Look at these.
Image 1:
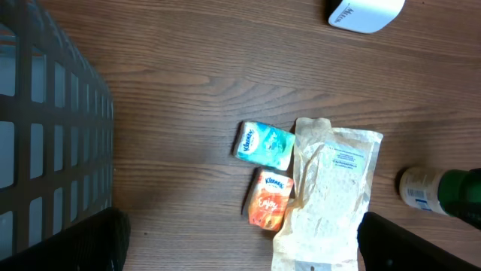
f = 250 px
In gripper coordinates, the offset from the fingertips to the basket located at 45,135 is 10.3 cm to the left, 1.6 cm up and 4.4 cm forward.
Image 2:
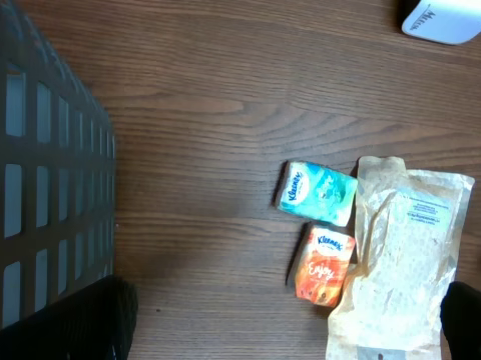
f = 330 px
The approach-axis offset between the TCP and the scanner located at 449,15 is 30.6 cm.
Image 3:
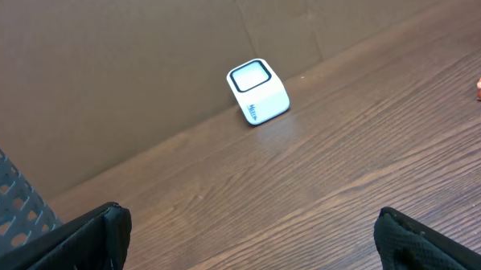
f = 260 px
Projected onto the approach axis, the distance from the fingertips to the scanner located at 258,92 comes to 38.4 cm.
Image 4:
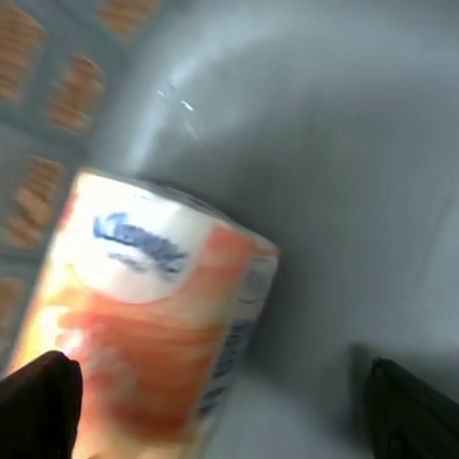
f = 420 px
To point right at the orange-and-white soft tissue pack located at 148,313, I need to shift 1.5 cm to the left and 1.3 cm up.
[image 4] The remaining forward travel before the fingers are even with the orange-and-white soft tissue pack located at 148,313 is 0.6 cm.
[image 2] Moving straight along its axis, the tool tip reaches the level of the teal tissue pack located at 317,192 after 21.8 cm.
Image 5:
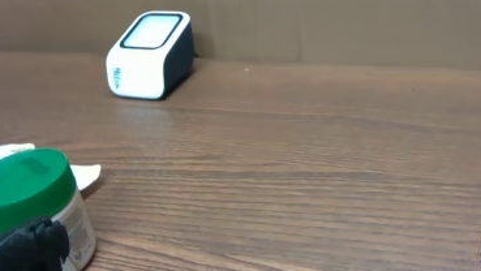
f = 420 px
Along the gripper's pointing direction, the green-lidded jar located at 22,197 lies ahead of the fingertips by 14.4 cm.
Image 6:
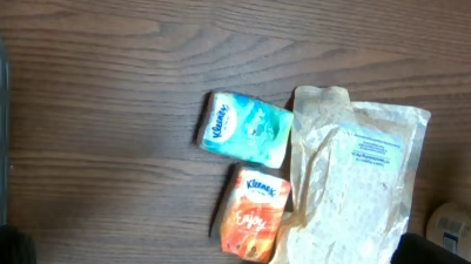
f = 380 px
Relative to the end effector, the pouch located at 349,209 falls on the right.
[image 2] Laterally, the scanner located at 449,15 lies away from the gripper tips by 16.9 cm to the right.
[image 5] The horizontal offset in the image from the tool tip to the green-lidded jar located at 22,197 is 16.9 cm to the left.
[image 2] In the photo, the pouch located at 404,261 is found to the right of the gripper.
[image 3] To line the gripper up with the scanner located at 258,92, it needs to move 1.6 cm to the right.
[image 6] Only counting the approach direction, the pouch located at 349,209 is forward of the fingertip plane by 19.7 cm.
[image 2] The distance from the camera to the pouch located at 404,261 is 33.9 cm.
